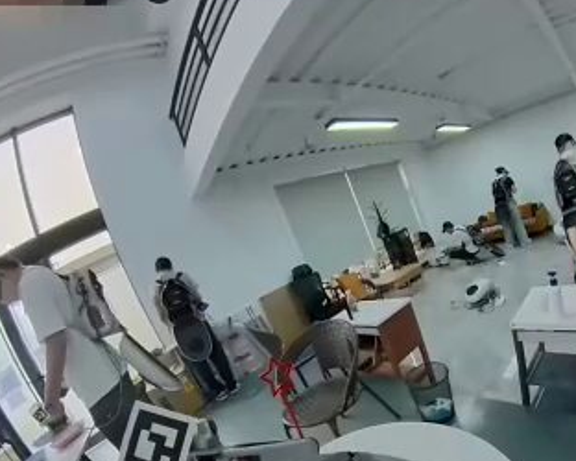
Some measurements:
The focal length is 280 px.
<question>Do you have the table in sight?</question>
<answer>yes</answer>
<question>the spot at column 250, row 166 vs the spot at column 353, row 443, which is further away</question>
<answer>the spot at column 250, row 166</answer>
